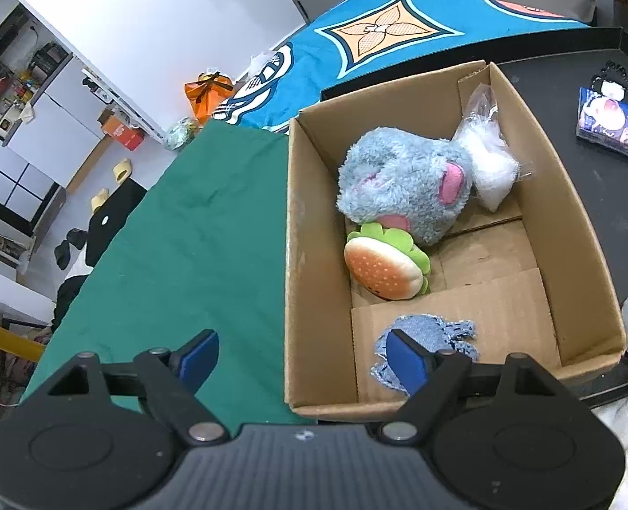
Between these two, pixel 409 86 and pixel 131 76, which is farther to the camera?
pixel 131 76

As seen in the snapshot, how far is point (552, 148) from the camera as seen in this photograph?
0.135m

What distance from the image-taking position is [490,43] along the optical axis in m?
0.272

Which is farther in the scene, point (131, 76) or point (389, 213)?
point (131, 76)

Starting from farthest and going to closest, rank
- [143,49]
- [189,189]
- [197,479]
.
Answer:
1. [143,49]
2. [189,189]
3. [197,479]

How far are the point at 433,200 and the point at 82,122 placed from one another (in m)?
2.642

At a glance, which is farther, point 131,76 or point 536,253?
point 131,76

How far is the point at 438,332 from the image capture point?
189 mm

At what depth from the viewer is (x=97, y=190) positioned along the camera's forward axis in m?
1.811

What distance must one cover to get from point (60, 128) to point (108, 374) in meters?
2.668

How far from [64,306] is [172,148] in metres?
0.769

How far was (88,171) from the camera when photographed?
207.7 centimetres

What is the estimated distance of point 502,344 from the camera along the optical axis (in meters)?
0.187

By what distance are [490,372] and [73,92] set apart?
2.691 m

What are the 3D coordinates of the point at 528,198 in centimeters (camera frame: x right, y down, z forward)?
(14.8, -3.9, 19.1)

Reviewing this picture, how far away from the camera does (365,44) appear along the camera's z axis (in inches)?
16.53

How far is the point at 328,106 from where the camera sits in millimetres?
224

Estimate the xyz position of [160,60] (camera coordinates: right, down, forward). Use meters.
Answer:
(-0.644, -0.834, 1.117)

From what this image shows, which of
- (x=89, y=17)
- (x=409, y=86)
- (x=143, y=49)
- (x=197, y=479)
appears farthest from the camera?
(x=143, y=49)

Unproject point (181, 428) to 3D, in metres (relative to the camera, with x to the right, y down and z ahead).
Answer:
(-0.027, 0.036, 0.058)

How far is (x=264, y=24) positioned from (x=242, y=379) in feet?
5.300

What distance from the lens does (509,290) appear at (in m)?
0.198

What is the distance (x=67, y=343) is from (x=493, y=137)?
0.651 metres
